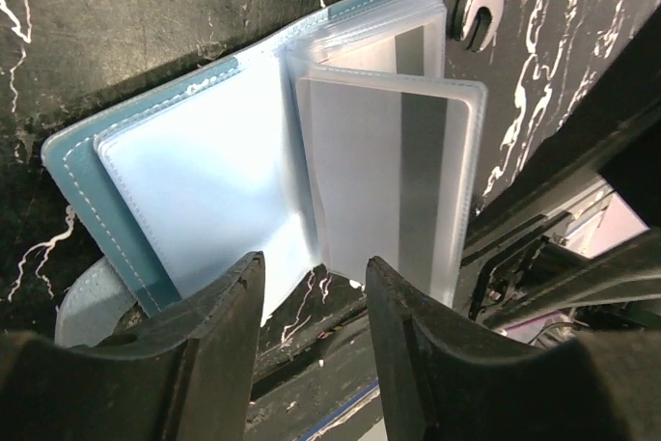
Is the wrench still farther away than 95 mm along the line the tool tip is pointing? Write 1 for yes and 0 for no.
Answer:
1
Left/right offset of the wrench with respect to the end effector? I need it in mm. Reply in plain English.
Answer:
It comes to 80 mm right.
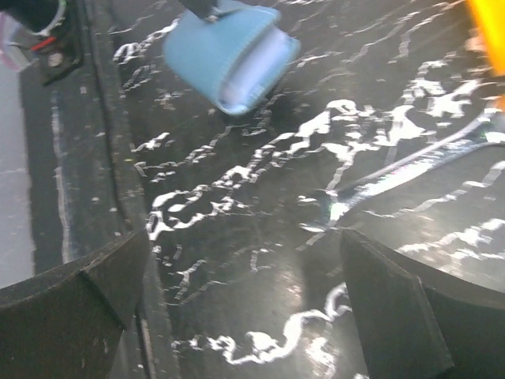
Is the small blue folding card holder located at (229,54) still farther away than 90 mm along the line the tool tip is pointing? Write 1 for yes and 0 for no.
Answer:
1
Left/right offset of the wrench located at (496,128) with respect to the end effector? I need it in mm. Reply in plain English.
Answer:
It comes to 176 mm right.
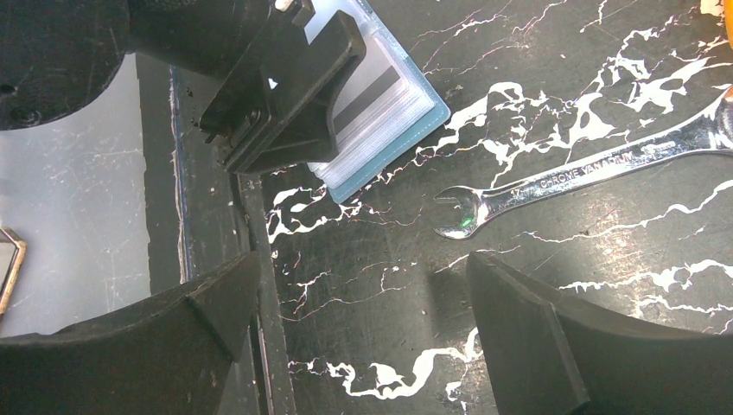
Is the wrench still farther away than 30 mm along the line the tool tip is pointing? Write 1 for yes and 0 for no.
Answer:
1
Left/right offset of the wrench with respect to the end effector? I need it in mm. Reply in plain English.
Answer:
It comes to 169 mm right.
